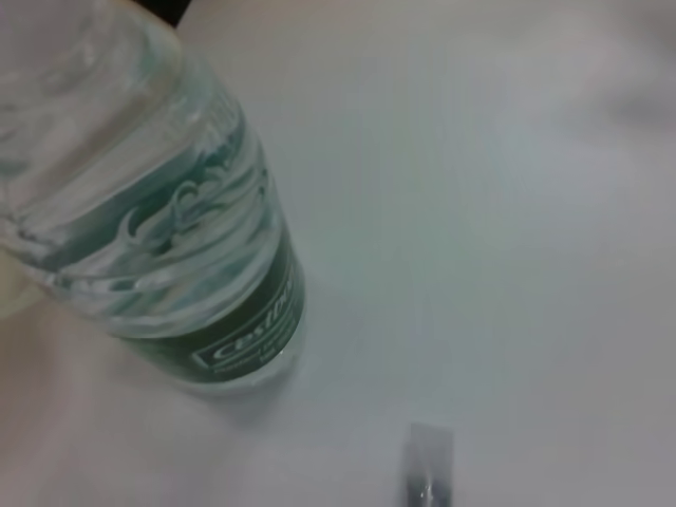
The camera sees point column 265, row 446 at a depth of 23 cm.
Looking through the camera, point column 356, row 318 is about 24 cm away.
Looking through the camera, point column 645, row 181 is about 25 cm away.
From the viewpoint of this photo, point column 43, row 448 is 23 cm away.
